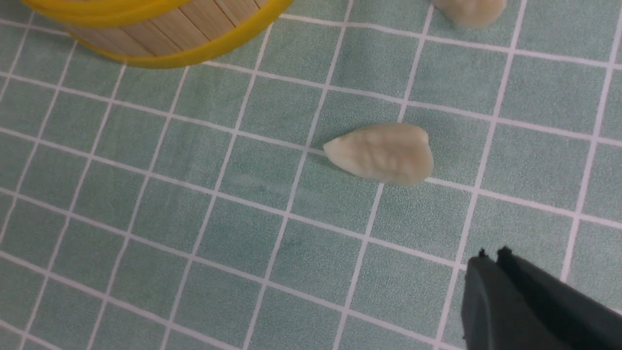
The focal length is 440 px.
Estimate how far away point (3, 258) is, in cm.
30.4
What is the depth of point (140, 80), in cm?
30.3
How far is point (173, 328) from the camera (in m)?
0.262
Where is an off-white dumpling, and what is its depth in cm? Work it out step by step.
Pixel: (383, 153)
Endpoints: (326, 154), (431, 154)
Apparent size = 431 - 326 = 105 px
Real size ≈ 5.7 cm
Distance = focal length · real size / apparent size = 440 · 5.7 / 105 = 23.9 cm
